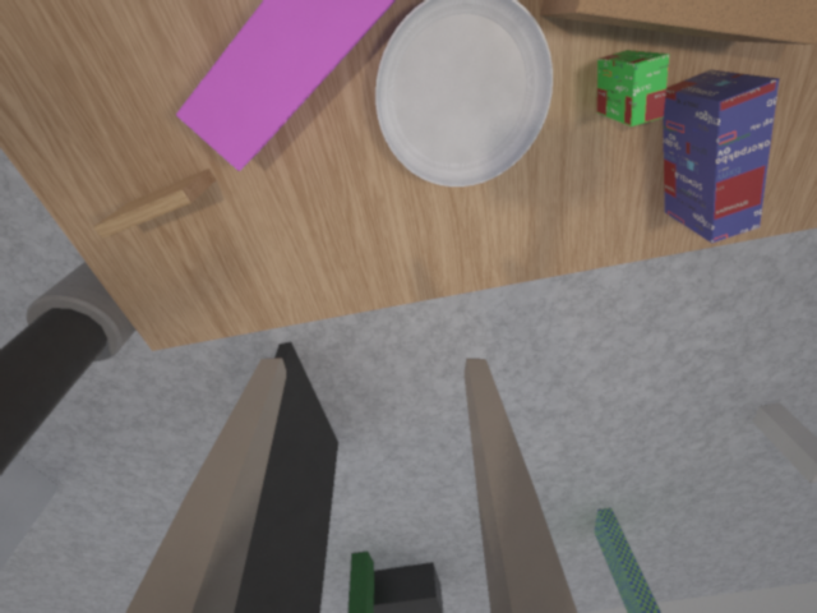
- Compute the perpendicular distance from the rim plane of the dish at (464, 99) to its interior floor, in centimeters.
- 2.1 centimeters
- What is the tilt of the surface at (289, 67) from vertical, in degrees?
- 90°
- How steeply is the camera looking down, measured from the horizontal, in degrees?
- 55°
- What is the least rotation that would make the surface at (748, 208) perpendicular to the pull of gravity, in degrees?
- 0°
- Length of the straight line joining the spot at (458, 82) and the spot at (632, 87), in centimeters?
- 12.7 centimeters
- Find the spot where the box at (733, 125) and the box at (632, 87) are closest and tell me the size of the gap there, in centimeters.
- 3.1 centimeters
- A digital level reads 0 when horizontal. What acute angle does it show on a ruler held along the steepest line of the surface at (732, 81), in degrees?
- 90°
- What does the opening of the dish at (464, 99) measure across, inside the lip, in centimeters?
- 13.5 centimeters
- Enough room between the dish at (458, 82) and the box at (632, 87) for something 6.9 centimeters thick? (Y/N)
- N
